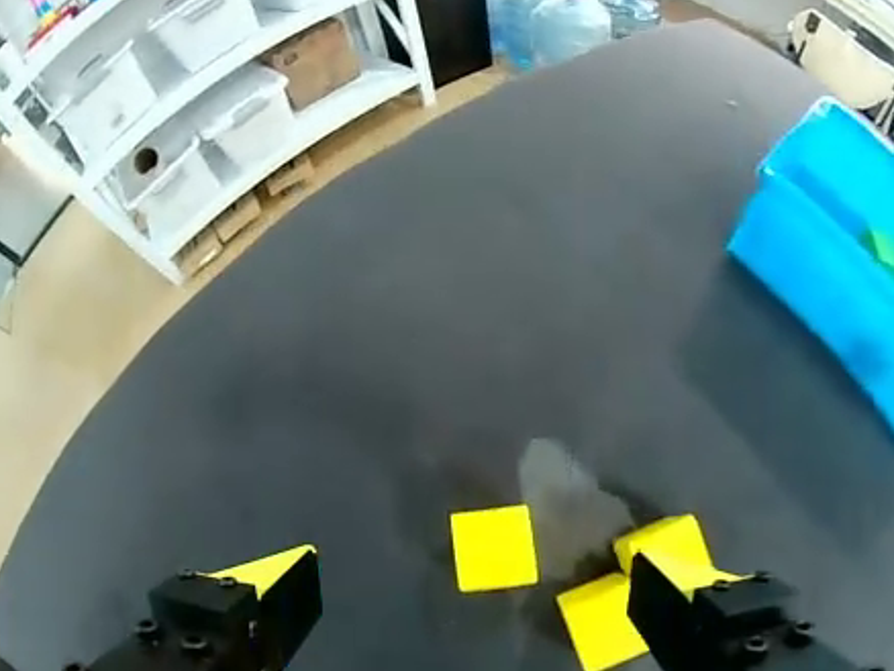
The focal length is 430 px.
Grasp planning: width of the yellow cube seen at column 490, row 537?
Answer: Best guess: 3 centimetres.
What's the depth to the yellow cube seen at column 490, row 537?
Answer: Looks like 16 centimetres.
